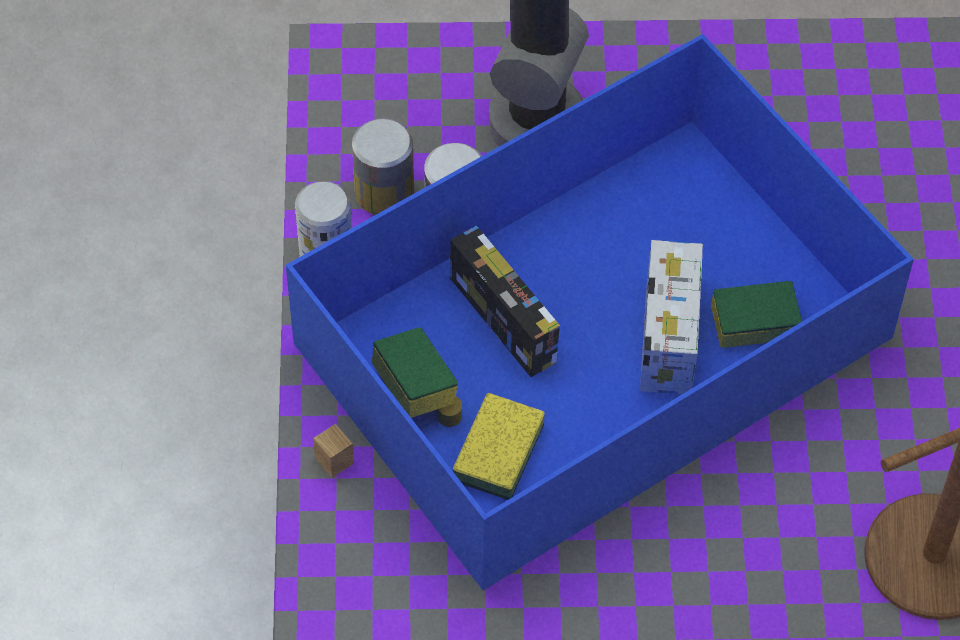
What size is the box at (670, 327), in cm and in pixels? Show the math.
Real span ~ 17.8 cm
Endpoints: (667, 392), (676, 242)
Span in the image = sqrt((676 - 667)**2 + (392 - 242)**2) = 150 px
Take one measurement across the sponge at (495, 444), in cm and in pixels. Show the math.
Real span ~ 7.5 cm
Endpoints: (469, 433), (528, 458)
Span in the image = sqrt((528 - 469)**2 + (458 - 433)**2) = 64 px
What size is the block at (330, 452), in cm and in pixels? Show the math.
Real span ~ 4.5 cm
Endpoints: (318, 460), (349, 440)
Span in the image = sqrt((349 - 318)**2 + (460 - 440)**2) = 37 px
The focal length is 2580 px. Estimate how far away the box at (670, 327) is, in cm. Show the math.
Depth = focal length * real span / span in the image = 2580 * 17.8 / 150 = 306.2 cm
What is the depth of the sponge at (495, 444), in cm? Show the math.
Depth = focal length * real span / span in the image = 2580 * 7.5 / 64 = 302.3 cm
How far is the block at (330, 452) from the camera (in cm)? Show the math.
Depth = focal length * real span / span in the image = 2580 * 4.5 / 37 = 313.8 cm
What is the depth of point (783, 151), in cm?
309.9
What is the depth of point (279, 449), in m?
3.019
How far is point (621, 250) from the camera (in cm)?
316.9
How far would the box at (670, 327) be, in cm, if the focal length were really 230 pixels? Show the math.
Depth = focal length * real span / span in the image = 230 * 17.8 / 150 = 27.3 cm
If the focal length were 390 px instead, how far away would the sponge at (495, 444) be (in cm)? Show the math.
Depth = focal length * real span / span in the image = 390 * 7.5 / 64 = 45.7 cm
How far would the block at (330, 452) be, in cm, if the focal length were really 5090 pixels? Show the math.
Depth = focal length * real span / span in the image = 5090 * 4.5 / 37 = 619.1 cm
